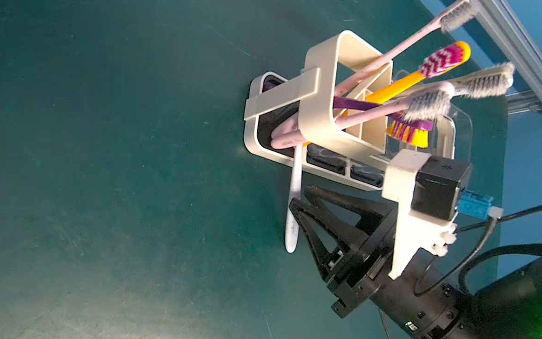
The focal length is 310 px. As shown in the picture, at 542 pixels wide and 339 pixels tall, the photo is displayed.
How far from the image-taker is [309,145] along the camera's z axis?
1.150ft

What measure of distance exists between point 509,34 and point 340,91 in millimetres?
483

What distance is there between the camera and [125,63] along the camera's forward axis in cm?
24.8

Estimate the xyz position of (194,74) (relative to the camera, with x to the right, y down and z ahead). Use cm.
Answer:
(-7.4, -8.3, 29.0)

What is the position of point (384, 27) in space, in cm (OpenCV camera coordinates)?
(15.9, -19.3, 49.6)

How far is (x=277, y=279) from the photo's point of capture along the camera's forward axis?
344 mm

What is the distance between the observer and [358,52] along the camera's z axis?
10.99 inches

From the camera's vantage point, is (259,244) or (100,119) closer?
(100,119)

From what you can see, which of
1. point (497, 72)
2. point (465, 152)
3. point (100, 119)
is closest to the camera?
point (497, 72)

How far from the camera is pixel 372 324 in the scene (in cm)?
44.7

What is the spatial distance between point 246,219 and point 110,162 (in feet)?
0.471

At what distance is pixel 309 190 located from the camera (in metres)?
0.323

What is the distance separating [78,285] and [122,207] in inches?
2.49

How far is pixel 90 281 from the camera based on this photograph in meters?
0.223

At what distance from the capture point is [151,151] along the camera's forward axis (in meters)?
0.260

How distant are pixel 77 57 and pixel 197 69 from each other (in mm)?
104

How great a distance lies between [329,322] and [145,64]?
0.340 meters

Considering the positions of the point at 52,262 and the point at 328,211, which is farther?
the point at 328,211

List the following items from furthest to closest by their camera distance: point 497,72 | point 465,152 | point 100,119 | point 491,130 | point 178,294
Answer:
point 491,130 → point 465,152 → point 178,294 → point 100,119 → point 497,72

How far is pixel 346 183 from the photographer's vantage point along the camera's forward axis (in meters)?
0.417

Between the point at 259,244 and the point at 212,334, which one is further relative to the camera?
the point at 259,244

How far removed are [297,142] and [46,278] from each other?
0.231 m

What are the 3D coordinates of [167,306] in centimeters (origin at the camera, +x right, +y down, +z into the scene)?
(-9.2, 11.3, 26.3)
